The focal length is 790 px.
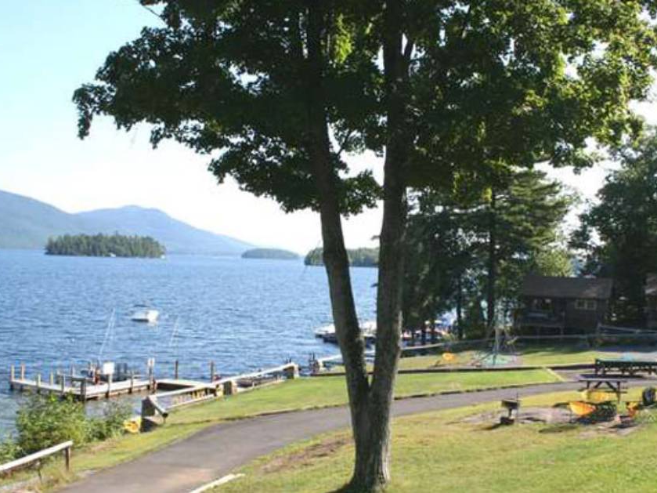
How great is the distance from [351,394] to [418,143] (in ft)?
15.6

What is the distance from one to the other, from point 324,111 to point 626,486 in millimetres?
7955

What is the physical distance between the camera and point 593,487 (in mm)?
12776

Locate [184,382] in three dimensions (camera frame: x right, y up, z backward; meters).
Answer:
(-9.25, -8.71, -50.64)

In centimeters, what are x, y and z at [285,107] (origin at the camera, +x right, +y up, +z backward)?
(-70, 224, -1275)

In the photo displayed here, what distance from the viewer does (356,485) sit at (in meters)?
14.1

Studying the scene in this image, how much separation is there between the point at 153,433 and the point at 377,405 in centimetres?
1325

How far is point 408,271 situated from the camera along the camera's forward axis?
2180 inches

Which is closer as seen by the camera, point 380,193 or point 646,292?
point 380,193

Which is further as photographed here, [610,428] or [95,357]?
[95,357]

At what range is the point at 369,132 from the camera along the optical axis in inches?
552

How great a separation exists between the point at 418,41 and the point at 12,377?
42724 mm

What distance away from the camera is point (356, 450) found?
47.4ft

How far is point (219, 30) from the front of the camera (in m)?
13.6

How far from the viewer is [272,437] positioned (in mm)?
22374

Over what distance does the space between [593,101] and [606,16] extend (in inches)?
54.5

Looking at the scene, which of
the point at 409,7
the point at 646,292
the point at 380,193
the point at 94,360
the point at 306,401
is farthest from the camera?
the point at 94,360

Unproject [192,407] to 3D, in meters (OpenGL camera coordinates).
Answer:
(-5.30, -6.27, -30.64)

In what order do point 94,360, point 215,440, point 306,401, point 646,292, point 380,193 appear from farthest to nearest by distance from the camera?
point 94,360 > point 646,292 > point 306,401 > point 215,440 > point 380,193

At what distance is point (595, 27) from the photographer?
13.0 metres

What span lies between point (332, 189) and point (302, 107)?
6.83 ft

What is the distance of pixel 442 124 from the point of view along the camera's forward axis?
1272 cm
